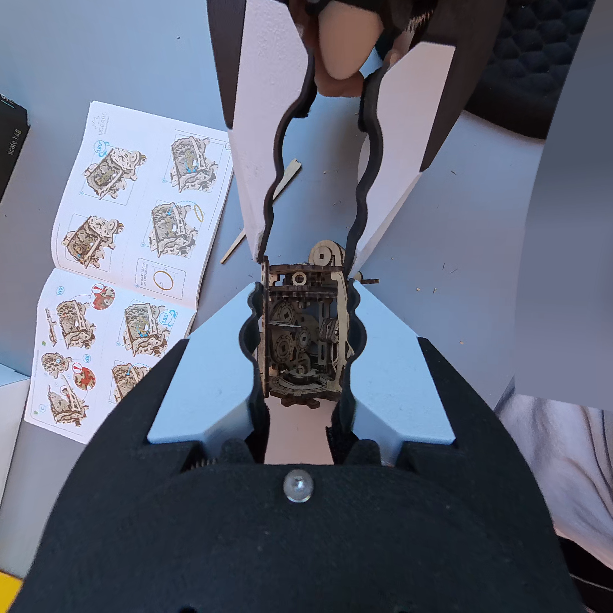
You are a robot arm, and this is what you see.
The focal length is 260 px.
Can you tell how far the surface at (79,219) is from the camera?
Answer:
Roughly 22.5 centimetres.
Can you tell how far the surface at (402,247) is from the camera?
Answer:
Roughly 20.5 centimetres.
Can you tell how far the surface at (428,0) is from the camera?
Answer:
Roughly 9.0 centimetres.
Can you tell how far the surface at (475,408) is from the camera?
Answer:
Roughly 6.8 centimetres.
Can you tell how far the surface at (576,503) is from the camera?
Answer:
Roughly 22.2 centimetres.
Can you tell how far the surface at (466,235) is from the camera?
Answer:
Roughly 19.9 centimetres.
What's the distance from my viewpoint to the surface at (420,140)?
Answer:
The camera is 10.8 centimetres from the surface at (420,140).
